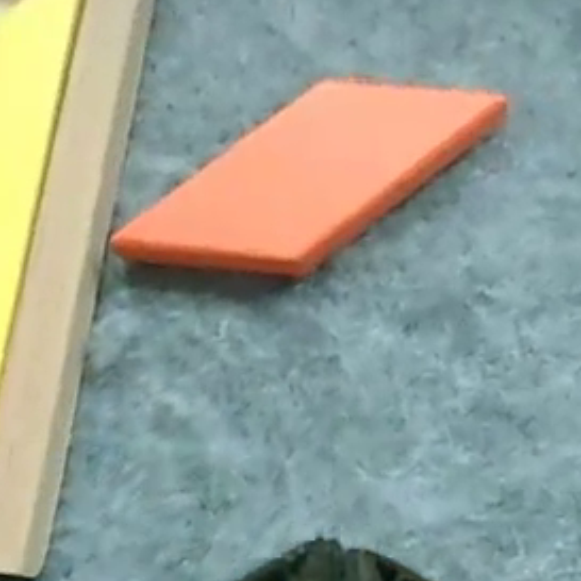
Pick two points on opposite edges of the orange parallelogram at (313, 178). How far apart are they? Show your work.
Real size ≈ 2.7 cm
Edge pixels: (268, 118), (358, 237)
Size in pixels = √((358 - 268)² + (237 - 118)²) = 149 px
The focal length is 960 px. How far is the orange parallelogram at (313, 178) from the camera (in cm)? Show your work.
Depth = focal length × real size / size in pixels = 960 × 2.7 / 149 = 17.4 cm
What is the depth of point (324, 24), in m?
0.19
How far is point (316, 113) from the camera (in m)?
0.17
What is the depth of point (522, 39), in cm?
18.4
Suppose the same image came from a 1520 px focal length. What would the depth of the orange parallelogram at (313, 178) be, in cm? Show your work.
Depth = focal length × real size / size in pixels = 1520 × 2.7 / 149 = 27.5 cm
